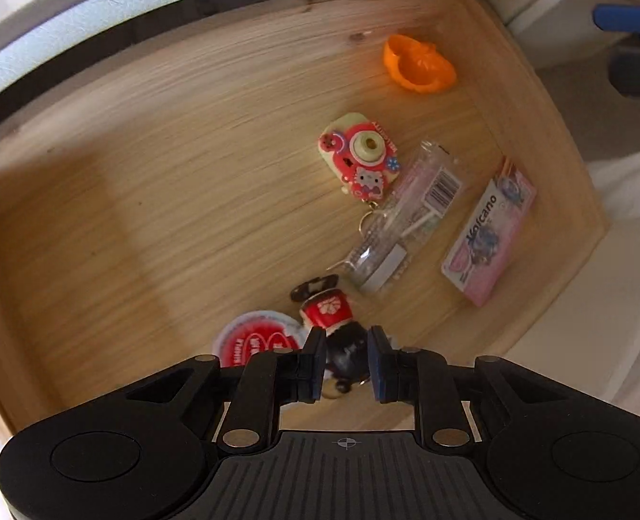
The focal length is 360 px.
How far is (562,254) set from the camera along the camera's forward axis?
0.237 m

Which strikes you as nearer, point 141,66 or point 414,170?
point 141,66

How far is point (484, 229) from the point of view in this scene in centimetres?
23.6

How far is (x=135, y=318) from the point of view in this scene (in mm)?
182

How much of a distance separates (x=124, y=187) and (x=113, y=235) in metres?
0.029

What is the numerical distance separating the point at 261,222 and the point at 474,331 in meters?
0.155

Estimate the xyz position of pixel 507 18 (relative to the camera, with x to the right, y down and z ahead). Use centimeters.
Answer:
(15.3, -20.1, 21.1)

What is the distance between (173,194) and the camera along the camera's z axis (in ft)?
0.627

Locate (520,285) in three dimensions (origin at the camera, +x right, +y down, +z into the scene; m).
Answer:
(0.150, 0.021, 0.235)

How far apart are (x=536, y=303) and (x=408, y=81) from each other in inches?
7.45

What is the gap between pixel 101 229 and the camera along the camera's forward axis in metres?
0.178

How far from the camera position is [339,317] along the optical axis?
194 millimetres

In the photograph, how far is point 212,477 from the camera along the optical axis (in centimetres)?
5.0

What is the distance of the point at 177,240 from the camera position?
0.191 metres

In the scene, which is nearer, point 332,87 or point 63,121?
point 63,121

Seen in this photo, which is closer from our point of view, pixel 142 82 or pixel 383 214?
pixel 142 82

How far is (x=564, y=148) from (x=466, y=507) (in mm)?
279

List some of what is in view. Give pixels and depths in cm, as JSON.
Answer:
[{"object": "barcode", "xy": [443, 191], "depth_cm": 22.5}, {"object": "orange plastic toy", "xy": [418, 63], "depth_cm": 23.7}, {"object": "pink card pack", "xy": [492, 239], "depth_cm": 23.7}, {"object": "round red-and-white lid", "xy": [259, 337], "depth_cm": 19.3}]
